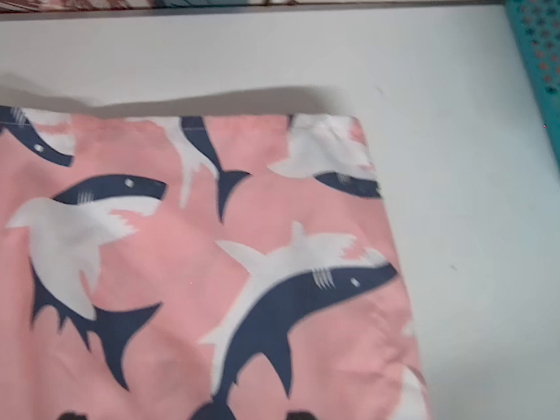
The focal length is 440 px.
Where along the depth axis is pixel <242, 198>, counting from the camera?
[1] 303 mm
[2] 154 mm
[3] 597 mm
1
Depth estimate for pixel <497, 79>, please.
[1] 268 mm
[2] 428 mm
2
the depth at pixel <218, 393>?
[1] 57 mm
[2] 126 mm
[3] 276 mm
3
